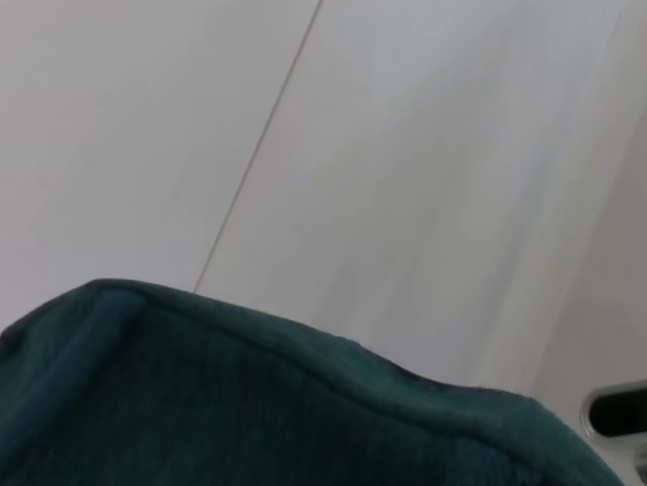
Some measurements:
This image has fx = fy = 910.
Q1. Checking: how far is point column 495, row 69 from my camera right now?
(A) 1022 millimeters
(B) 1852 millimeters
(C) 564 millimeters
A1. (A) 1022 millimeters

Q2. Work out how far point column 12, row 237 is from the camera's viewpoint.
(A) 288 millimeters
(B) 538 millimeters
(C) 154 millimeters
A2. (B) 538 millimeters

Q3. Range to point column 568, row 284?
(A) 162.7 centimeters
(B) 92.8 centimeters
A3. (A) 162.7 centimeters

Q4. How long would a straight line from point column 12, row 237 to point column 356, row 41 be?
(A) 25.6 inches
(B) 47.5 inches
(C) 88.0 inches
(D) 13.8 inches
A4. (D) 13.8 inches

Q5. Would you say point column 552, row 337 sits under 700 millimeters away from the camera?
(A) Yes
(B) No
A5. (B) No

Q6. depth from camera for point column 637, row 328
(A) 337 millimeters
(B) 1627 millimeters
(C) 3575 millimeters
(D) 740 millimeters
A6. (B) 1627 millimeters

